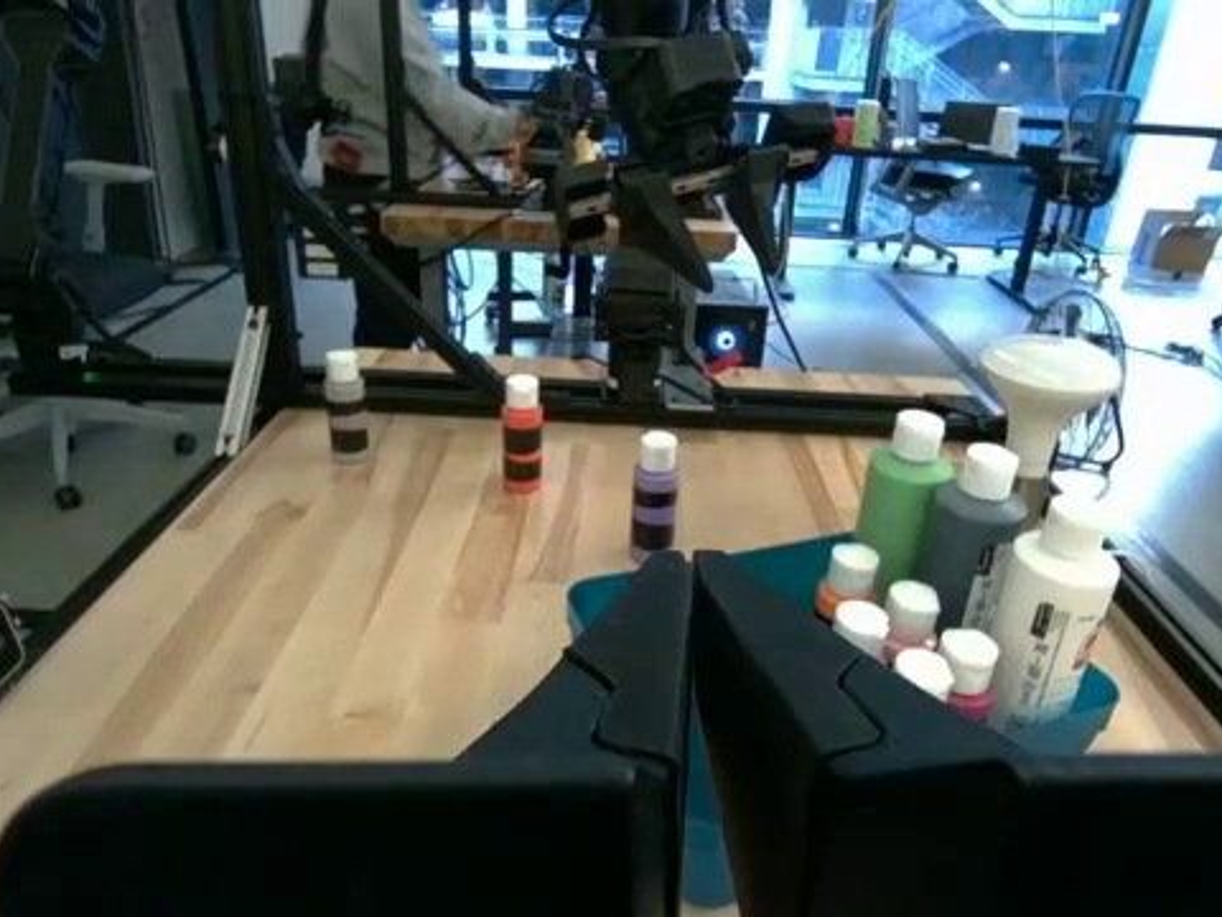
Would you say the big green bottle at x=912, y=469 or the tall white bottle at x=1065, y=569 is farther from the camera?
That would be the big green bottle.
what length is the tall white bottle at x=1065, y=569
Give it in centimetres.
Approximately 11.4 cm.
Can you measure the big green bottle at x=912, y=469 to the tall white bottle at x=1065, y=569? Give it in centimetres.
Looks like 10.8 cm.
